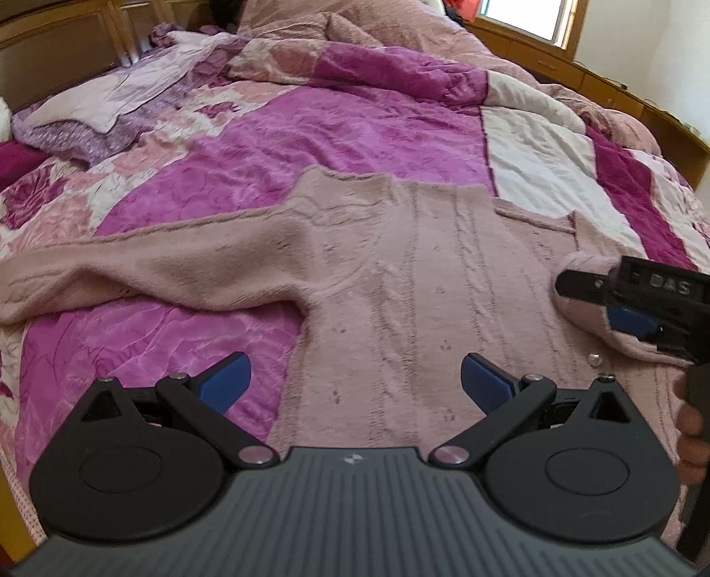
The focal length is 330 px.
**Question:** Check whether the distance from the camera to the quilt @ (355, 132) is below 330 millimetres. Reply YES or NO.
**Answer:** NO

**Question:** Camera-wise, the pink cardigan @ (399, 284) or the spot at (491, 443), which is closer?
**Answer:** the spot at (491, 443)

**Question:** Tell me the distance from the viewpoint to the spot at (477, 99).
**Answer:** 648 millimetres

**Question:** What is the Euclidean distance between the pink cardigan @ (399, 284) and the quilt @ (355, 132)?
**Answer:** 295 millimetres

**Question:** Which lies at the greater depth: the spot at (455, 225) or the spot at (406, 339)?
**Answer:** the spot at (455, 225)

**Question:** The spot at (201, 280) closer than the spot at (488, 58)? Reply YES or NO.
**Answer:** YES

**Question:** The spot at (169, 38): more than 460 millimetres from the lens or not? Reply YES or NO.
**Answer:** YES

